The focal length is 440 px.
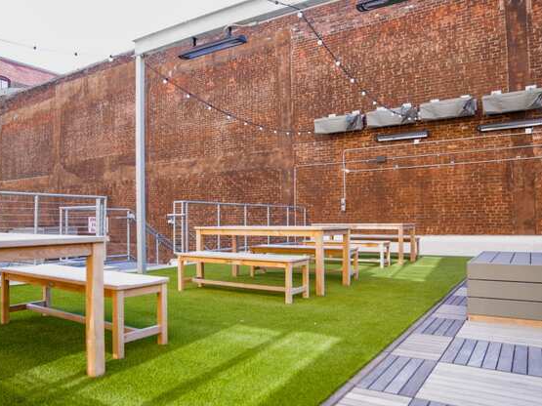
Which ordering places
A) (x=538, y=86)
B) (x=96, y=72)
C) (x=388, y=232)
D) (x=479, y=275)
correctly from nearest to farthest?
1. (x=479, y=275)
2. (x=538, y=86)
3. (x=388, y=232)
4. (x=96, y=72)

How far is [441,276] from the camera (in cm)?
540

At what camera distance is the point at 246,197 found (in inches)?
410

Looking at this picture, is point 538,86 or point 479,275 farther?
point 538,86

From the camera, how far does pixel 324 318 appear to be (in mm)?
3224

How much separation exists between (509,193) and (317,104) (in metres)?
4.02

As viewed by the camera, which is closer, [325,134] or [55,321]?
[55,321]

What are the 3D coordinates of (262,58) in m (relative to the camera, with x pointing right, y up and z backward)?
(-0.21, 3.37, -10.29)

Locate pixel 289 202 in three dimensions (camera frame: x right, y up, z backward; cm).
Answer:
(41, 1, -976)

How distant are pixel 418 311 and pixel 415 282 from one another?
62.3 inches

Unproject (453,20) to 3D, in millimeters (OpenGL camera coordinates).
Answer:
(3281, 3294, -8067)

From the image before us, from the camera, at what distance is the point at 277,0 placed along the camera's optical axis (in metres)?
5.16

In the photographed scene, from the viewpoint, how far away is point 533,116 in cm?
726

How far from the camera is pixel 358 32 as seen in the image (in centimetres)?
898

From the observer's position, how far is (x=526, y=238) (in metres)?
7.31

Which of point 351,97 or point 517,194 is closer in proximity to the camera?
point 517,194

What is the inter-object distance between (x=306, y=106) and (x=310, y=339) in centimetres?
749

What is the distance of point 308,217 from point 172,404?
785 cm

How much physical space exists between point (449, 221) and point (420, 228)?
0.54 m

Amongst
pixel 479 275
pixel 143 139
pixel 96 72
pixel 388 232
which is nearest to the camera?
pixel 479 275

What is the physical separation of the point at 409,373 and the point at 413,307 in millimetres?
1566

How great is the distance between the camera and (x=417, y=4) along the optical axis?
8.41 meters

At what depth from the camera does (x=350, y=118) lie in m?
8.73
